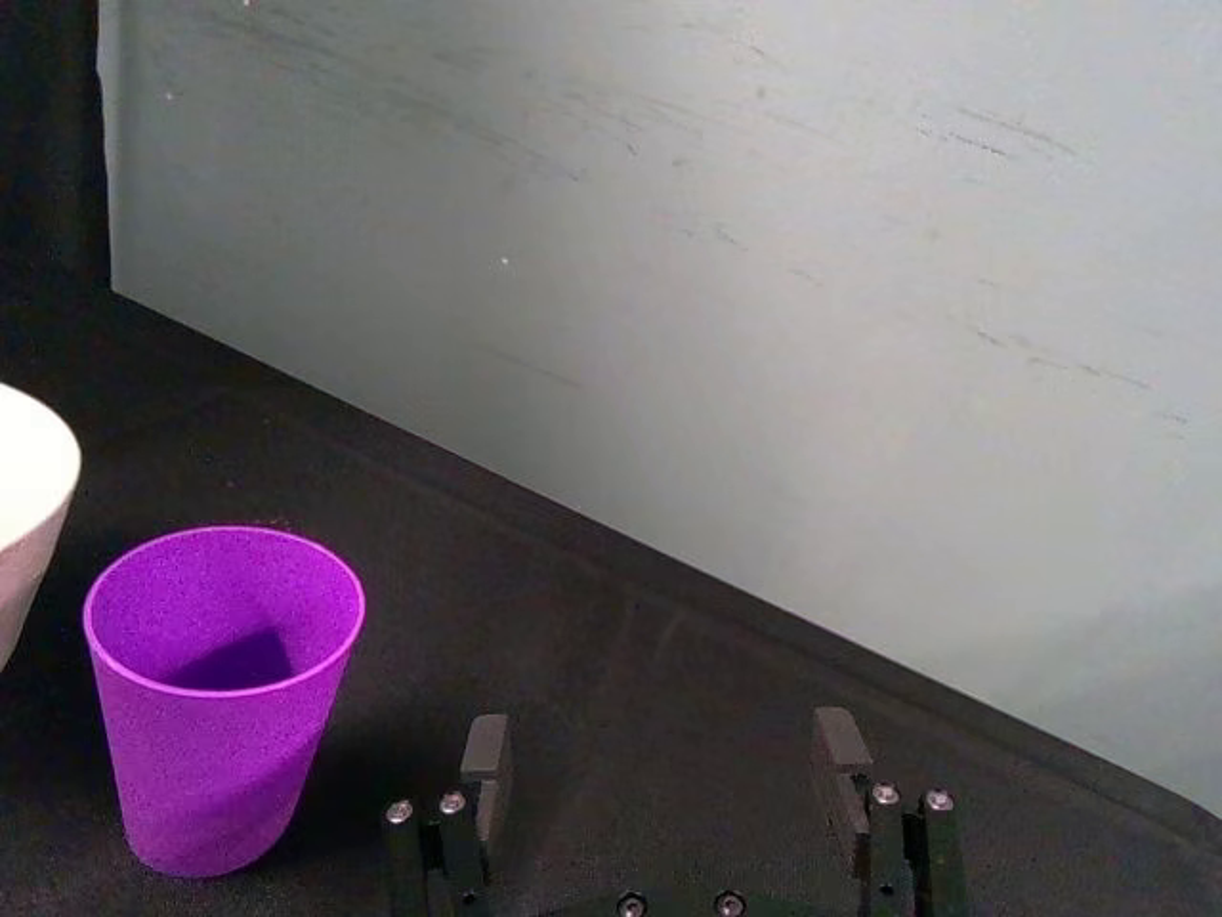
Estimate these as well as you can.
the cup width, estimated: 6 cm
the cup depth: 16 cm
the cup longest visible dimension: 10 cm
